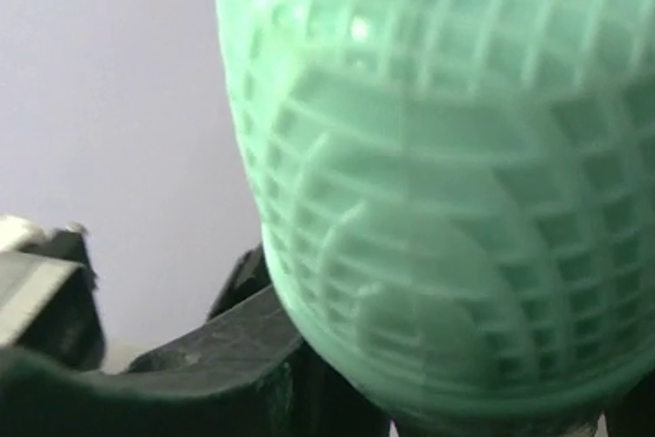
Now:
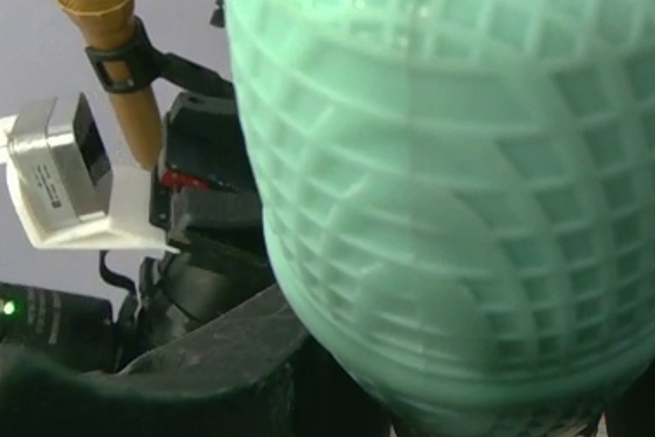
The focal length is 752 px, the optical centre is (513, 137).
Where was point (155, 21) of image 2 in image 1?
hidden
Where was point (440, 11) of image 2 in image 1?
moved
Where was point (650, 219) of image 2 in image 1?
on the gripper
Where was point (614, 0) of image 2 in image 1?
moved
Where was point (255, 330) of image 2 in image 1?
on the gripper
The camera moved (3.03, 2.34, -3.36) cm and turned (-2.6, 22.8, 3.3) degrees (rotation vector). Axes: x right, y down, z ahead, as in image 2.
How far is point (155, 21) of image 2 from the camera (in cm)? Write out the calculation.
Same point in image 1: hidden, so can't triangulate
Depth ~ 80.5 cm
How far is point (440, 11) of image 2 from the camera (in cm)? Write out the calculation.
Same point in image 1: it moved, so can't triangulate
Depth ~ 5.2 cm
